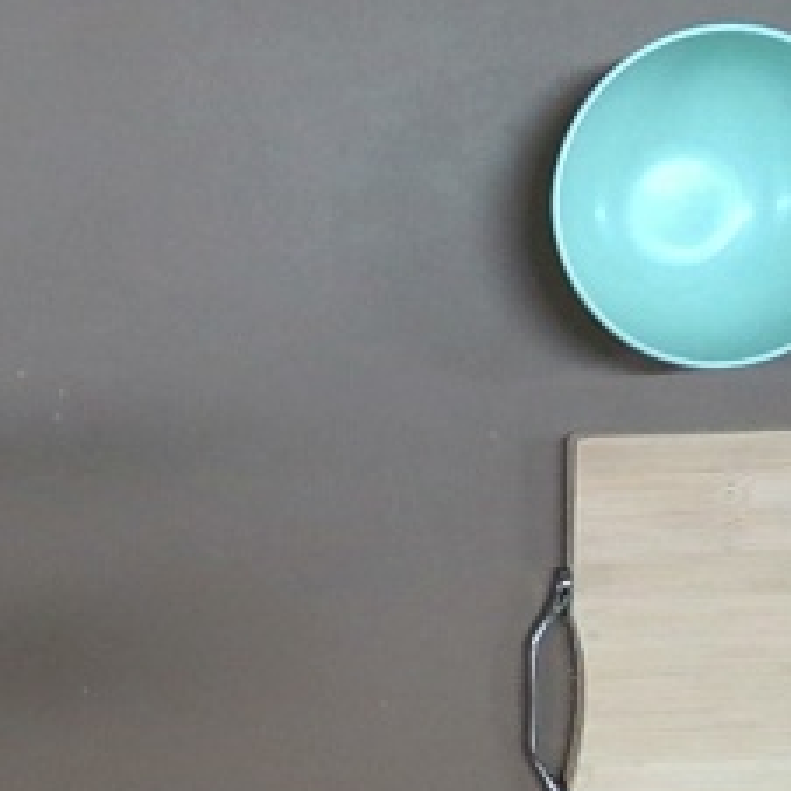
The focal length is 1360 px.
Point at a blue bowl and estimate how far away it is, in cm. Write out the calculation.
Pixel: (729, 173)
Endpoints: (722, 26), (722, 365)
Span in the image = 365 - 26 = 339 px
Actual span: about 13.4 cm
Depth = focal length * actual span / span in the image = 1360 * 13.4 / 339 = 53.8 cm
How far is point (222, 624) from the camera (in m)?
0.61
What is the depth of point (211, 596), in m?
0.61
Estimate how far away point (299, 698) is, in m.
0.62
